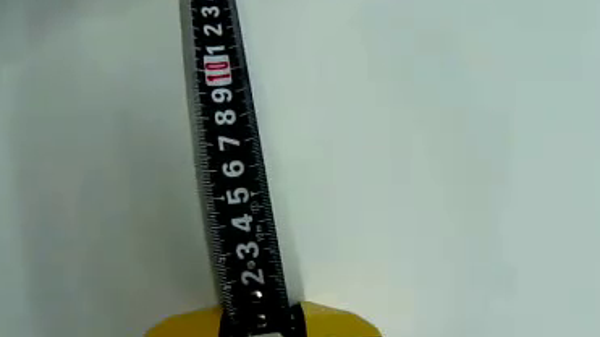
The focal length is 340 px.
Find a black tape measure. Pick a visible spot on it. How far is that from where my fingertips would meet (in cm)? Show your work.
Where the fingertips would meet: at (273, 302), depth ≈ 12.5 cm
Black tape measure: at (228, 149), depth ≈ 12.4 cm
Forward = object depth - fingertip depth = 12.4 - 12.5 = -0.1 cm
Right of the fingertips ≈ -1.6 cm
Down from the fingertips ≈ -6.0 cm
Distance = sqrt(forward^2 + right^2 + down^2) = sqrt((-0.1)^2 + (-1.6)^2 + (-6.0)^2) = 6.2 cm
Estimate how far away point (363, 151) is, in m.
0.139
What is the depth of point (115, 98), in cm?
14.4
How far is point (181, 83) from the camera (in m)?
0.146
